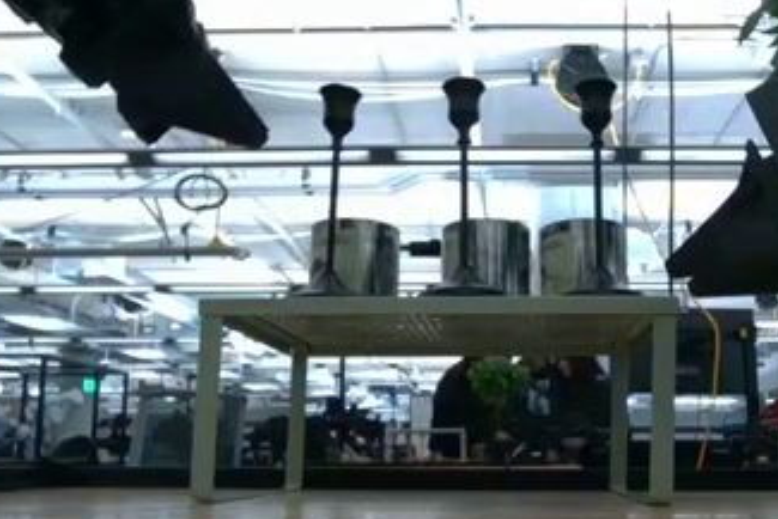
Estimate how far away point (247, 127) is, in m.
0.39
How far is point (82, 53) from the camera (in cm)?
39.3
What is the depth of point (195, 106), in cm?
37.9
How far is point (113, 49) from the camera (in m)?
0.36
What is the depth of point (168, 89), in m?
0.37
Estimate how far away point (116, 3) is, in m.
0.35
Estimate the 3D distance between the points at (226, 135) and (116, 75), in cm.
5.5
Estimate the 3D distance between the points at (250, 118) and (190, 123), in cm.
3.5
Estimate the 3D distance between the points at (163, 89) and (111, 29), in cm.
3.2
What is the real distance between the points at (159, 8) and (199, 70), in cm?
3.1
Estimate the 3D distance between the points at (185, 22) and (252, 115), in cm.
5.0
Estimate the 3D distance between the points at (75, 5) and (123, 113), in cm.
9.5
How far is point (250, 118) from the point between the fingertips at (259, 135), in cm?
1.1
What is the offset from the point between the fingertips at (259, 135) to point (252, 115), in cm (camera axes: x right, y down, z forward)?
-0.1, -0.7, -0.8
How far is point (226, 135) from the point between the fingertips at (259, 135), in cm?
1.7
